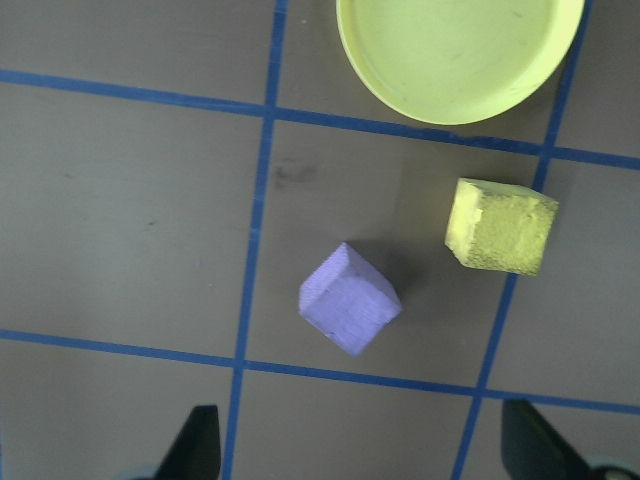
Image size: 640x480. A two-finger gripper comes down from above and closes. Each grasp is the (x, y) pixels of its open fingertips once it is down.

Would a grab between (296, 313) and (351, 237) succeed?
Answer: Yes

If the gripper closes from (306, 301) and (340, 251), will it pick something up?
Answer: No

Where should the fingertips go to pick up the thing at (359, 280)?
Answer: [[297, 303], [401, 294]]

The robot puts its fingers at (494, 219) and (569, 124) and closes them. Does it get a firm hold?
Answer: No

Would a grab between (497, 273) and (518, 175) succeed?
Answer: Yes

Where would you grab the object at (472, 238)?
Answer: [[459, 266], [533, 179]]

